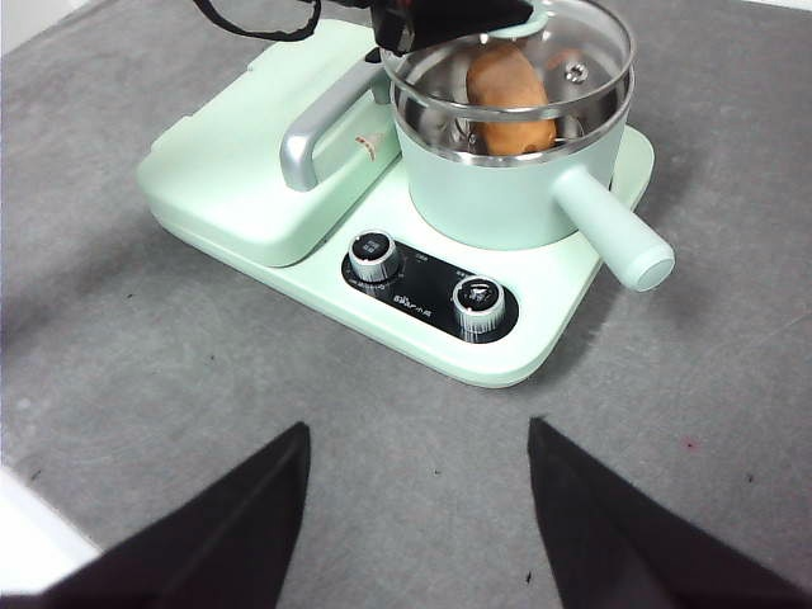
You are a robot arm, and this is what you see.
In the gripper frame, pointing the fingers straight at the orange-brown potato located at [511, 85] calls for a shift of 6.1 cm to the right and 6.9 cm up.
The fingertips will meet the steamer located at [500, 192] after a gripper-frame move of 5.2 cm to the right, 0.8 cm up and 24.9 cm forward.
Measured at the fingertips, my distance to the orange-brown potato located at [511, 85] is 30.3 cm.
